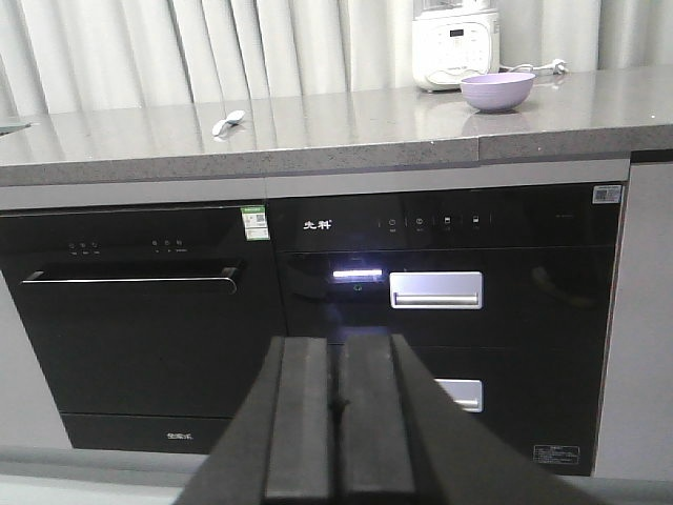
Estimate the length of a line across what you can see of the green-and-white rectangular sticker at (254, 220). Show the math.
Actual span: about 6.6 cm
Opposite edges: (252, 206), (258, 240)
Apparent span = sqrt((258 - 252)^2 + (240 - 206)^2) = 35 px
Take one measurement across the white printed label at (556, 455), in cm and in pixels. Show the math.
Actual span: about 9.0 cm
Opposite edges: (532, 455), (579, 455)
Apparent span = 579 - 532 = 47 px
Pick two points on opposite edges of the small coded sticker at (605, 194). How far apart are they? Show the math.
Actual span: about 4.1 cm
Opposite edges: (593, 194), (620, 194)
Apparent span = 620 - 593 = 27 px
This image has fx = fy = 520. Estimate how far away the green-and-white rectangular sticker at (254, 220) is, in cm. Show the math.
Distance from the camera = focal length * actual span / apparent span = 520 * 6.6 / 35 = 98.1 cm
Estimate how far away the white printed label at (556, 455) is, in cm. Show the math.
Distance from the camera = focal length * actual span / apparent span = 520 * 9.0 / 47 = 99.6 cm
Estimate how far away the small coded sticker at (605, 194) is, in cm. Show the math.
Distance from the camera = focal length * actual span / apparent span = 520 * 4.1 / 27 = 79.0 cm
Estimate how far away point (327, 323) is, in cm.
101.6
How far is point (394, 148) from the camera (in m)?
0.844
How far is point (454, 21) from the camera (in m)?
1.164
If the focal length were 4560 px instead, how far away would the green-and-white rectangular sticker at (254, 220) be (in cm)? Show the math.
Distance from the camera = focal length * actual span / apparent span = 4560 * 6.6 / 35 = 859.9 cm
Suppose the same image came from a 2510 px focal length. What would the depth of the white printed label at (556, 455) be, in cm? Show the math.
Distance from the camera = focal length * actual span / apparent span = 2510 * 9.0 / 47 = 480.6 cm
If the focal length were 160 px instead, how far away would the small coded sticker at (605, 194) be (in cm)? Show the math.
Distance from the camera = focal length * actual span / apparent span = 160 * 4.1 / 27 = 24.3 cm
